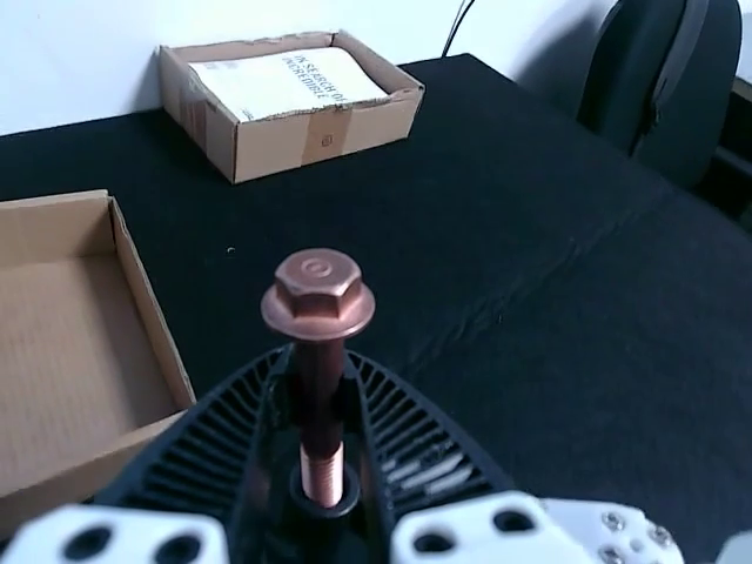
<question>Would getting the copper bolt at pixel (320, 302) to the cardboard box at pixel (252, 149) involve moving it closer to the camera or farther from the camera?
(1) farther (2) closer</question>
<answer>1</answer>
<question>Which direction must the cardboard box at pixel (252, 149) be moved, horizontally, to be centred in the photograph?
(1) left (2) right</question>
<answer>2</answer>
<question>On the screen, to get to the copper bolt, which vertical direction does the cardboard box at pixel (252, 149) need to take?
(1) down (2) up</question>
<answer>1</answer>
